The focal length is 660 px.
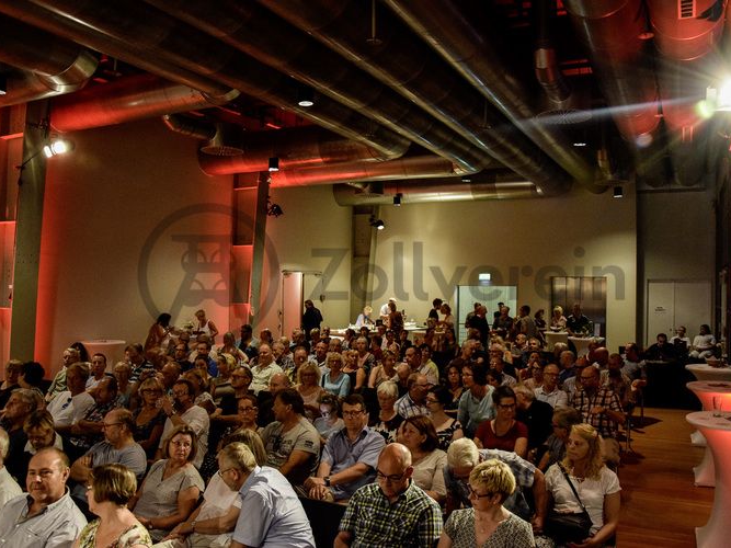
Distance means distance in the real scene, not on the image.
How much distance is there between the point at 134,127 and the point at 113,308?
289 centimetres

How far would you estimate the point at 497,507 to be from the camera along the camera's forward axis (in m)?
2.90

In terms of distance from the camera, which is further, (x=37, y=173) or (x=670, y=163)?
(x=670, y=163)

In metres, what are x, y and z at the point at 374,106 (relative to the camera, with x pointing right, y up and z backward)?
(0.10, 1.80, -7.12)

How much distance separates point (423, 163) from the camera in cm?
1173

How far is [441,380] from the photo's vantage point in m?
7.83

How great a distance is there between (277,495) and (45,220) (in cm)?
755

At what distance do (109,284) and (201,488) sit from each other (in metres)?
7.22

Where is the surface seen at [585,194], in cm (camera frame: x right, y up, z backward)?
(499, 180, -1484)

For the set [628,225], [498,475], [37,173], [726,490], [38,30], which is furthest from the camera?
[628,225]

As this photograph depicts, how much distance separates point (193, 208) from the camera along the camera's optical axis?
1177 centimetres

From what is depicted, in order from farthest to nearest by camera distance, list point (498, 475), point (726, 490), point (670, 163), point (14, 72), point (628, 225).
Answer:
point (628, 225) > point (670, 163) > point (14, 72) > point (726, 490) > point (498, 475)

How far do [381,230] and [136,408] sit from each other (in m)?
11.5

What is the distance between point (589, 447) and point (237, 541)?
1966 mm

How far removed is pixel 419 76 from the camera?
240 inches

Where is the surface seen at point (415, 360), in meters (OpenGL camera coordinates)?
(0.58, -0.99, -7.59)

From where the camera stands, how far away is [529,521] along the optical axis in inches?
140

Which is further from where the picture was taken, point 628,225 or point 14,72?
point 628,225

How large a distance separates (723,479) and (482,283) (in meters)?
11.7

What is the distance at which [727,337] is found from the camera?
32.2 ft

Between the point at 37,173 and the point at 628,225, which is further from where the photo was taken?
the point at 628,225

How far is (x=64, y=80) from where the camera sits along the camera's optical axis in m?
6.50

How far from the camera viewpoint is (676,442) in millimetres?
7741
